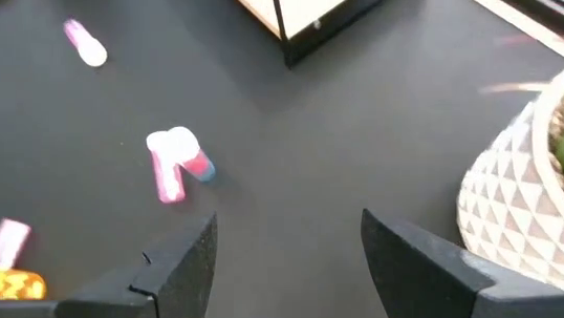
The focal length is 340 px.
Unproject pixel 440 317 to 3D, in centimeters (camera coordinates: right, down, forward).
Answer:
(3.2, 3.2, 6.9)

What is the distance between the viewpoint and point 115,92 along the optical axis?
383 millimetres

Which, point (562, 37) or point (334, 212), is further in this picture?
point (562, 37)

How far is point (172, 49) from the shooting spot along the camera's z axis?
39.7 centimetres

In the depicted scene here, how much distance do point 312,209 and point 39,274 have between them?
0.27 metres

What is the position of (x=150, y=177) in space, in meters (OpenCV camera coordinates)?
(-0.131, 0.019, 0.333)

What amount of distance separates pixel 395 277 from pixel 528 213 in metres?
0.14

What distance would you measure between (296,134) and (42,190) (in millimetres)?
272

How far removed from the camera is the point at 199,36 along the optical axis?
39.9cm

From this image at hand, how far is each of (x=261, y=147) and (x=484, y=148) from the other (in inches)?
7.71

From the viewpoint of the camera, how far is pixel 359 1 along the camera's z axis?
1.150ft

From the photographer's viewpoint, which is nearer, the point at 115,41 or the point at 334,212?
the point at 334,212

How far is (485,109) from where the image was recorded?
314 millimetres

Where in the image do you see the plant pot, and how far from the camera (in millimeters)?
[529, 208], 177 millimeters

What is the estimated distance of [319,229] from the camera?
29.1 centimetres

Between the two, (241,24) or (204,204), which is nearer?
(204,204)

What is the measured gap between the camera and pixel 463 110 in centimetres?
31.6

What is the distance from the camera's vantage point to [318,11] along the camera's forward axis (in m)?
0.33
